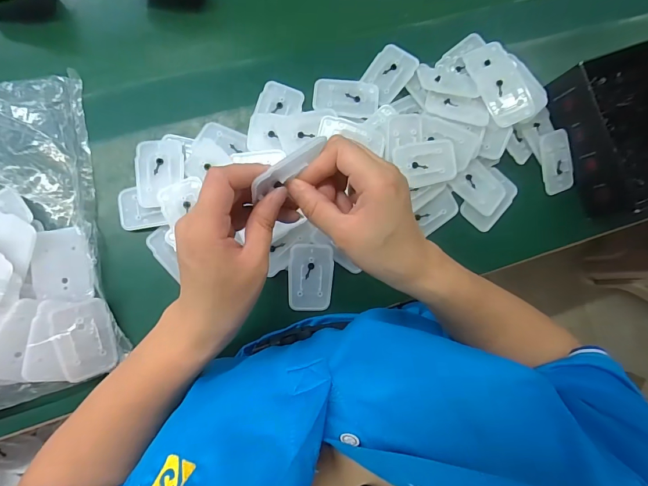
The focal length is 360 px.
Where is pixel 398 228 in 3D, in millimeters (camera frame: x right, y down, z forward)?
(50, -10, 242)

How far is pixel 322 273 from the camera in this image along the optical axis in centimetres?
37.1

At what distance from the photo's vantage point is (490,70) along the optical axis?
0.400m

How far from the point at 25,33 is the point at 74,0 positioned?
0.061 meters

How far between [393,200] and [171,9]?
0.357m

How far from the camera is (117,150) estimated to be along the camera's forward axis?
37.1 centimetres

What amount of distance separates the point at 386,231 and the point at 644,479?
0.178 meters

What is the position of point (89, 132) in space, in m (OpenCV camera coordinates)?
(-0.234, -0.111, 0.363)

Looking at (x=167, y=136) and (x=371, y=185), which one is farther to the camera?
(x=167, y=136)

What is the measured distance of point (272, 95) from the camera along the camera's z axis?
0.386 meters

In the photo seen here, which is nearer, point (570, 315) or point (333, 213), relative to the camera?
point (333, 213)

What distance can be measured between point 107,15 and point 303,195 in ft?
1.105

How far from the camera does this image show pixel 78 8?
0.388m

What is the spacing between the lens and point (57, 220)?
35.5cm

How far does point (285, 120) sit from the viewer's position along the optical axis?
375mm

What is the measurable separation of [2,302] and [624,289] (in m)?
1.463

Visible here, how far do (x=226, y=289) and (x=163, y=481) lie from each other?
0.105 meters

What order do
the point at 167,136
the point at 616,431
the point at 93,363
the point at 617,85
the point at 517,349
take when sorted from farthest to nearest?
the point at 617,85, the point at 167,136, the point at 93,363, the point at 517,349, the point at 616,431

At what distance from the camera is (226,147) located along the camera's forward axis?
0.370 meters

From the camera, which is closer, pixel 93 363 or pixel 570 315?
pixel 93 363

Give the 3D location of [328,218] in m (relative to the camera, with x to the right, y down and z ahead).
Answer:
(0.003, -0.017, 0.250)

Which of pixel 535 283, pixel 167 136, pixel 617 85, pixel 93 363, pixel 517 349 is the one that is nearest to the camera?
pixel 517 349

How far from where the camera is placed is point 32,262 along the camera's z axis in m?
0.319
